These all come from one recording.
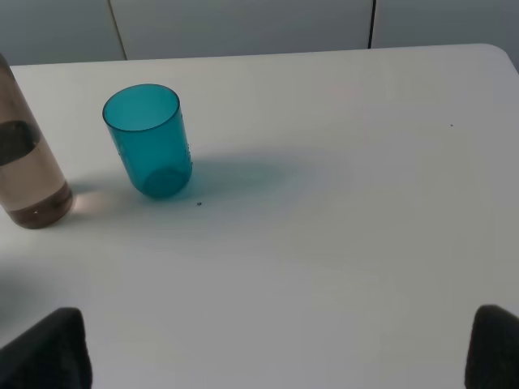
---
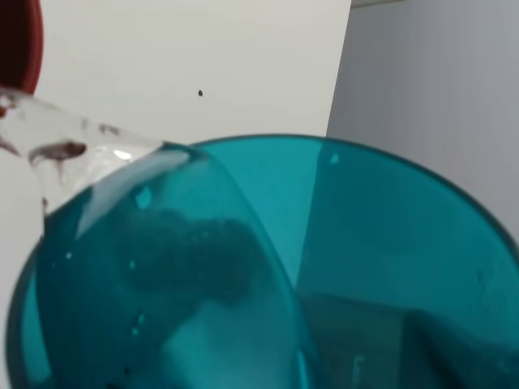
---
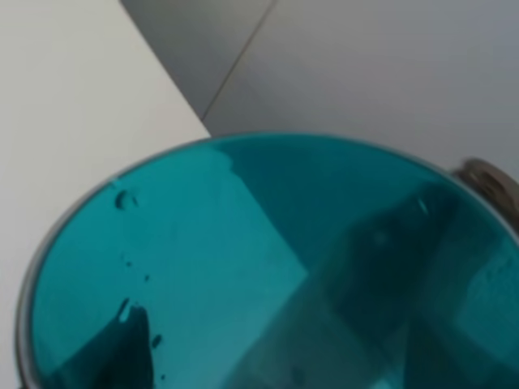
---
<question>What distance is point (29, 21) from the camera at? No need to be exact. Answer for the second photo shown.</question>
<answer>Roughly 121 mm.</answer>
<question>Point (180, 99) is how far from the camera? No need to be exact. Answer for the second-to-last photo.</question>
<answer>Roughly 272 mm.</answer>
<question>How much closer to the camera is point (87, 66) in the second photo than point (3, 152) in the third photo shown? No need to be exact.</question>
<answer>110 mm.</answer>
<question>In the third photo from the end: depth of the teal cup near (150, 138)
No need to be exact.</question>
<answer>Roughly 433 mm.</answer>
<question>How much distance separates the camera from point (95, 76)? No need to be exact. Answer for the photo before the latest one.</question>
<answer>Roughly 229 mm.</answer>
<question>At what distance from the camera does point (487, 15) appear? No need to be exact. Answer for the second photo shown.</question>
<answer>Roughly 495 mm.</answer>
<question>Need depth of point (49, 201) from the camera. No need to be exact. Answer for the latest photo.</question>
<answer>Roughly 326 mm.</answer>
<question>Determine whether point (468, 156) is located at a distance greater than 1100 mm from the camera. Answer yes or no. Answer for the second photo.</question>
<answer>No.</answer>
